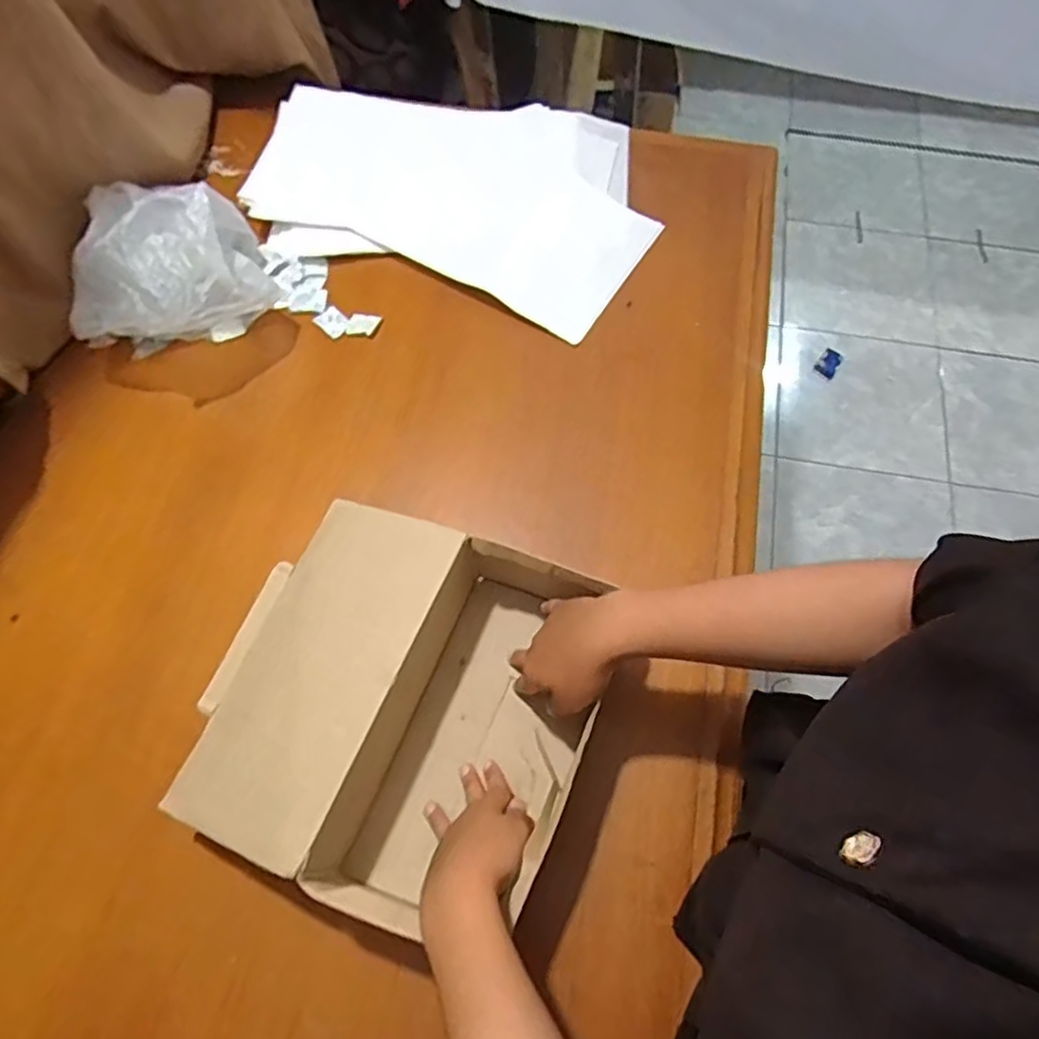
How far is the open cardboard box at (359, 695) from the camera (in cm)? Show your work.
Opposite edges: (471, 535), (329, 909)
Actual span ≈ 31.9 cm
Span in the image = √((471 − 329)² + (909 − 535)²) = 400 px
Focal length ≈ 680 px
Depth = focal length × actual span ÷ span in the image = 680 × 31.9 ÷ 400 = 54.2 cm
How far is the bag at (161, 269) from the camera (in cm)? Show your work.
Opposite edges: (73, 289), (278, 290)
Actual span ≈ 21.2 cm
Span in the image = √((278 − 73)² + (290 − 289)²) = 205 px
Depth = focal length × actual span ÷ span in the image = 680 × 21.2 ÷ 205 = 70.3 cm
